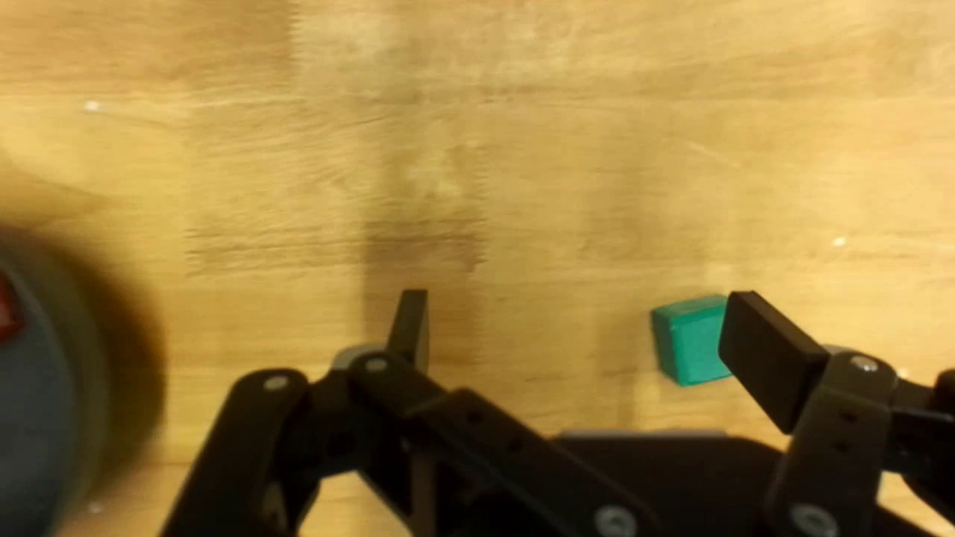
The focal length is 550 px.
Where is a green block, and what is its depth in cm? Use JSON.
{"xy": [688, 321], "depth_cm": 24.4}
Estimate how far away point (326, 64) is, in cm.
24.7
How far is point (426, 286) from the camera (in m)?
0.26
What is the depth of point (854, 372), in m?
0.11
